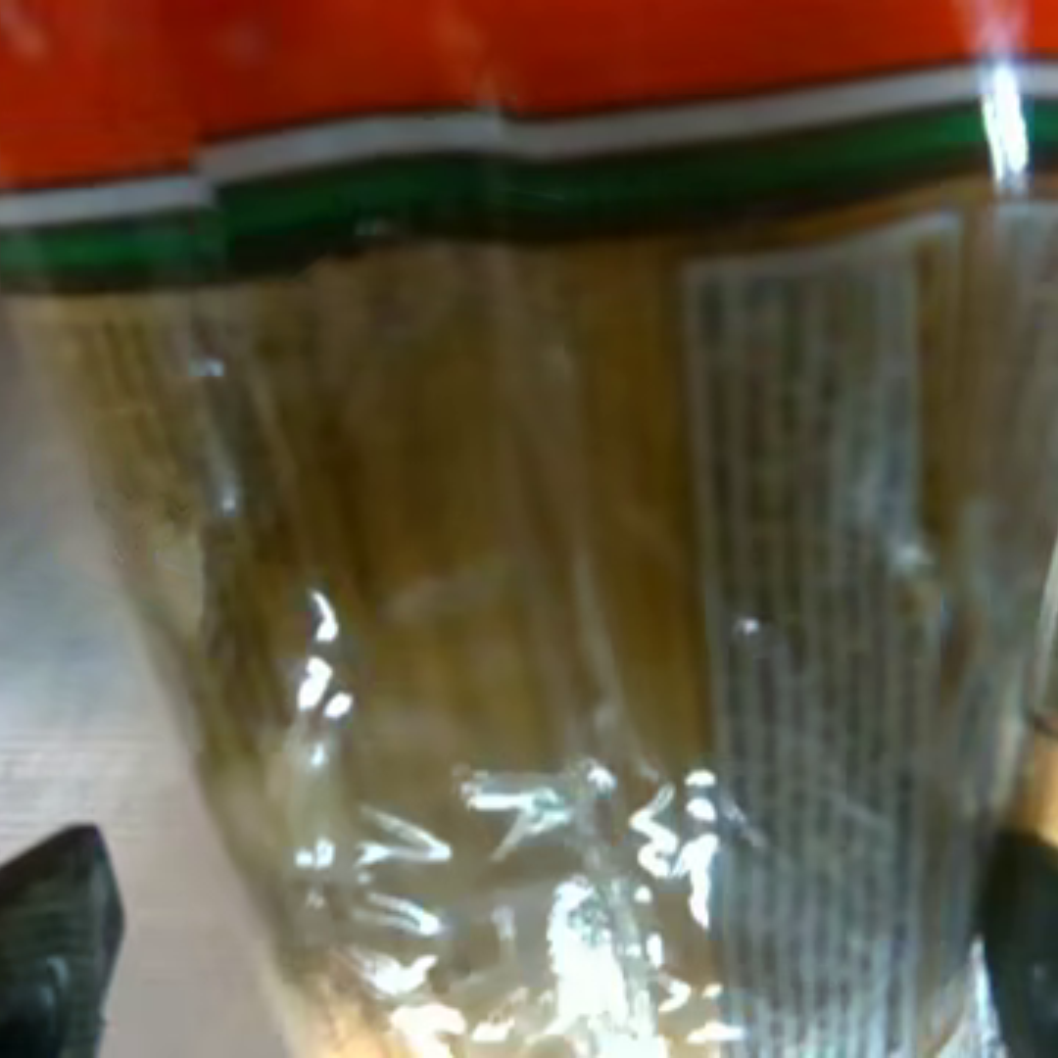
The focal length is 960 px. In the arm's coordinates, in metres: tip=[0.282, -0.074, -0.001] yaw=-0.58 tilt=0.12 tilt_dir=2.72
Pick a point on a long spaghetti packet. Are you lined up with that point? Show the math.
Long spaghetti packet: pixel (595, 559)
Spot straight below the gripper: (553, 877)
Error right in the picture ≈ 0.003 m
Error up in the picture ≈ 0.034 m
Picture right, in the arm's axes = (cos(yaw), sin(yaw)) = (cos(-0.58), sin(-0.58)) = (0.836, -0.548)
Picture up, in the arm's axes = (-sin(yaw), cos(yaw)) = (0.548, 0.836)
Move = error right × picture right + error up × picture up = 0.003 × (0.836, -0.548) + 0.034 × (0.548, 0.836) = (0.021, 0.027) m
New position = tip + move = (0.282, -0.074) + (0.021, 0.027) = (0.303, -0.047) m
Distance to move = √(0.021² + 0.027²) = 0.034 m
Lined up (within 0.02 m)? 0.034 ≥ 0.02, so no
